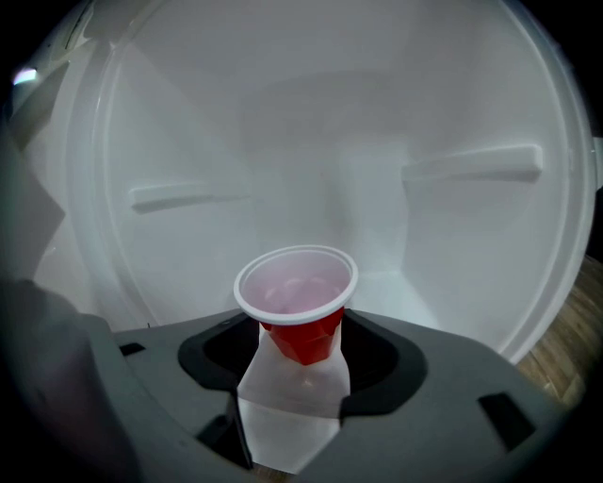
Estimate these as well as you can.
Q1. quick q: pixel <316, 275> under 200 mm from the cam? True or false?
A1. True.

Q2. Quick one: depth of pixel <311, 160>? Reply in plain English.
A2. Looking through the camera, pixel <311, 160> is about 152 mm away.

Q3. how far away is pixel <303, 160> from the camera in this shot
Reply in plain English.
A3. Pixel <303, 160> is at a depth of 153 mm.

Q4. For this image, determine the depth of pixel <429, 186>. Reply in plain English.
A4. From the look of it, pixel <429, 186> is 105 mm from the camera.

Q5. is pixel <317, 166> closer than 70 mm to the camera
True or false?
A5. False.

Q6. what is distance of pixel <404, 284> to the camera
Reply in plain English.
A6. Pixel <404, 284> is at a depth of 160 mm.

